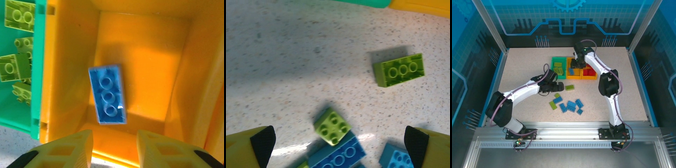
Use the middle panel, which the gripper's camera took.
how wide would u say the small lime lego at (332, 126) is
0.036 m wide.
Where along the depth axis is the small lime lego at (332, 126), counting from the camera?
Its depth is about 0.156 m.
